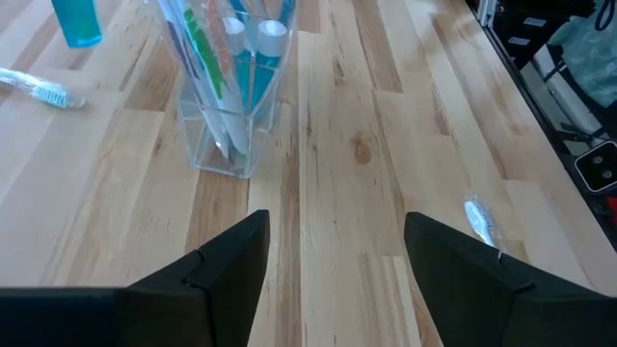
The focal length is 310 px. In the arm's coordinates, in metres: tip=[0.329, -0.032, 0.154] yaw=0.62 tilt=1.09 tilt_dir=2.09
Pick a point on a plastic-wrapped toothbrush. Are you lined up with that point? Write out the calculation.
Plastic-wrapped toothbrush: at (45, 91)
Going straight down, the gripper lands at: (288, 338)
Offset right in the image ≈ -0.233 m
Offset up in the image ≈ 0.182 m
Image right, in the arm's axes = (cos(yaw), sin(yaw)) = (cos(0.62), sin(0.62)) = (0.814, 0.581)
Image up, in the arm's axes = (-sin(yaw), cos(yaw)) = (-0.581, 0.814)
Move = offset right × image right + offset up × image up = -0.233 × (0.814, 0.581) + 0.182 × (-0.581, 0.814) = (-0.295, 0.013) m
New position = tip + move = (0.329, -0.032) + (-0.295, 0.013) = (0.034, -0.019) m
Distance to move = √((-0.295)² + 0.013²) = 0.295 m
Lined up (within 0.02 m)? 0.295 ≥ 0.02, so no
